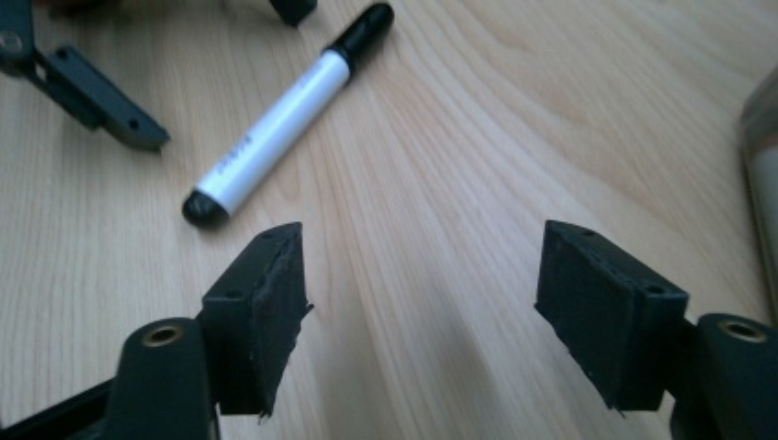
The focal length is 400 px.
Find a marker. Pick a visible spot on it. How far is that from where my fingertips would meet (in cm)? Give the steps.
Where the fingertips would meet: pixel (419, 243), depth ≈ 11.2 cm
Marker: pixel (283, 114), depth ≈ 14.8 cm
Forward = object depth - fingertip depth = 14.8 - 11.2 = 3.6 cm
Right of the fingertips ≈ -4.8 cm
Down from the fingertips ≈ -4.6 cm
Straight-line distance = √(forward² + right² + down²) = √(3.6² + (-4.8)² + (-4.6)²) = 7.6 cm
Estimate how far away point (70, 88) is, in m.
0.129
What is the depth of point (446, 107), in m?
0.175
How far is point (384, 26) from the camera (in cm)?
18.2
